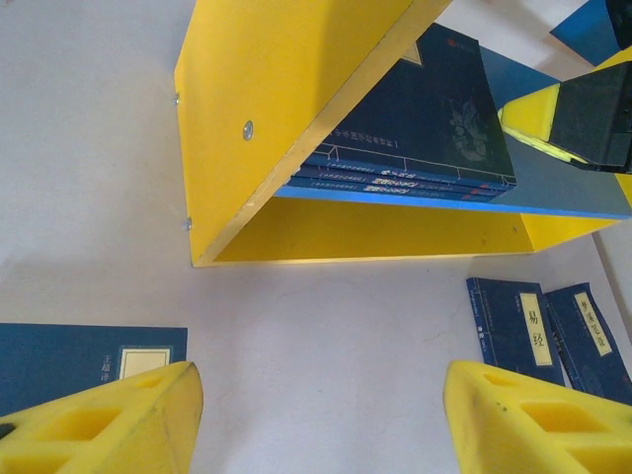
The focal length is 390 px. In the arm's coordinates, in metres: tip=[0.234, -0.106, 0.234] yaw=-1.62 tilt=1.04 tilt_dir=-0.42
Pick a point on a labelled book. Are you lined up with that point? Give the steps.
Labelled book: at (297, 182)
Going straight down, the gripper lands at: (151, 418)
Offset right in the image ≈ 0.028 m
Offset up in the image ≈ 0.111 m
Image right, in the arm's axes = (cos(yaw), sin(yaw)) = (cos(-1.62), sin(-1.62)) = (-0.049, -0.999)
Image up, in the arm's axes = (-sin(yaw), cos(yaw)) = (0.999, -0.049)
Move = offset right × image right + offset up × image up = 0.028 × (-0.049, -0.999) + 0.111 × (0.999, -0.049) = (0.110, -0.033) m
Target = tip + move = (0.234, -0.106) + (0.110, -0.033) = (0.344, -0.139) m
Length of the move = √(0.110² + (-0.033)²) = 0.115 m
Lined up (within 0.02 m)? 0.115 ≥ 0.02, so no
